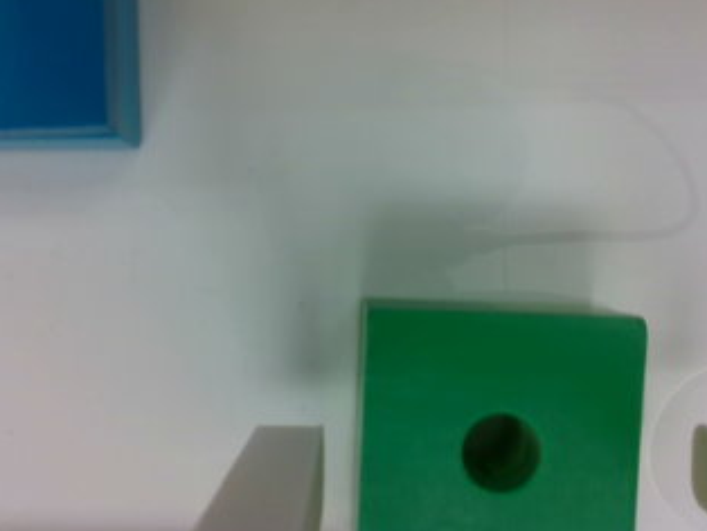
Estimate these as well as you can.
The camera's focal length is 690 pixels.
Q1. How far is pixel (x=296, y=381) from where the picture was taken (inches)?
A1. 6.8

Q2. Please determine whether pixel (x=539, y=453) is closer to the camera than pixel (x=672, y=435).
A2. Yep

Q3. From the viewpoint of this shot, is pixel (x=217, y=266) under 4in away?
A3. Nope

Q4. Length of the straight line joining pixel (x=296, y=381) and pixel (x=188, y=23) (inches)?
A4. 3.6

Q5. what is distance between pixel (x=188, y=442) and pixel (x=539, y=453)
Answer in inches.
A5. 3.3

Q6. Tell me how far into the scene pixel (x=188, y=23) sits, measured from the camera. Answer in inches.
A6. 6.7

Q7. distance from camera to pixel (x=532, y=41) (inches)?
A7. 6.8

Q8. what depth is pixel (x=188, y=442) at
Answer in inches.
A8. 6.8

